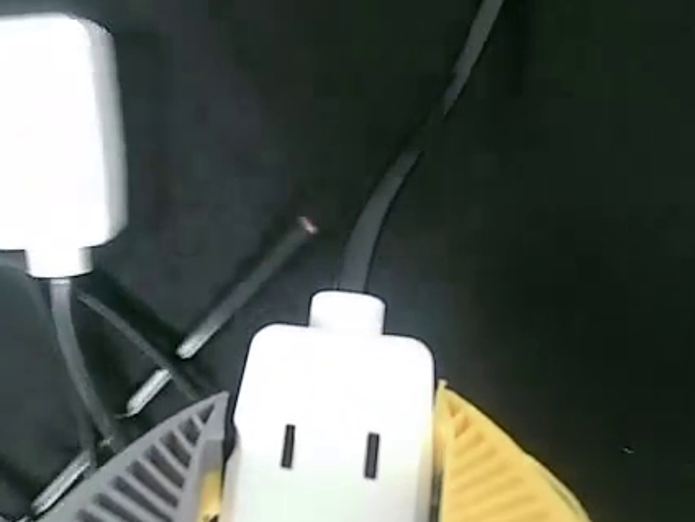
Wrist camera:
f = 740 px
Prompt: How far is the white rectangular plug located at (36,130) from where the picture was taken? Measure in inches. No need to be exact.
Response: 6 inches

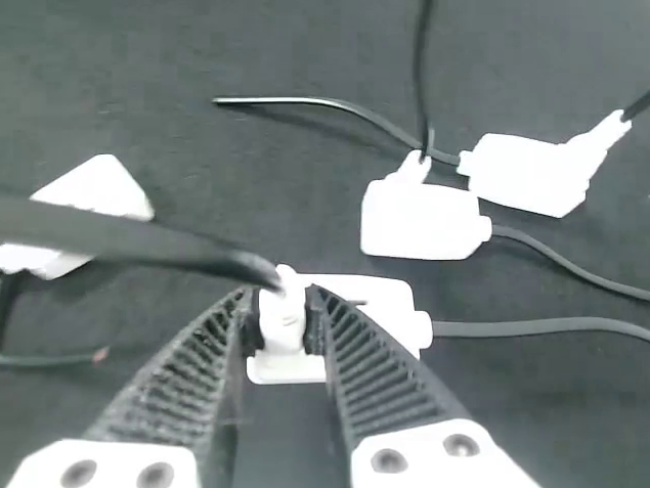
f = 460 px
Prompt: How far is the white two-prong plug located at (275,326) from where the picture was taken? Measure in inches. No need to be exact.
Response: 5 inches

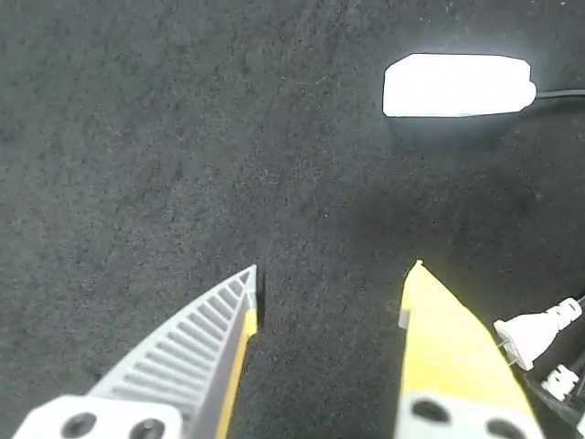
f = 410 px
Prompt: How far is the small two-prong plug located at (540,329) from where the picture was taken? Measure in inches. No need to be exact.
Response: 8 inches

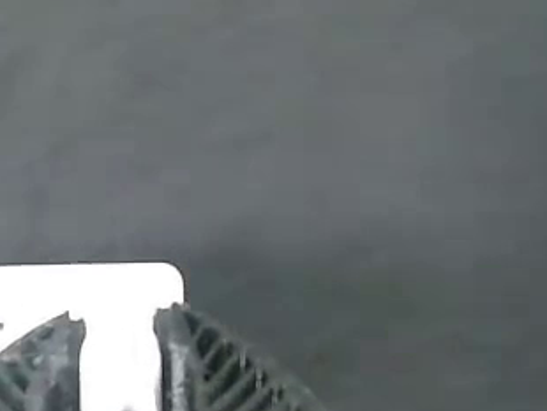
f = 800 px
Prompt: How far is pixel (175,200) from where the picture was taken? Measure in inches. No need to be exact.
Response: 6 inches

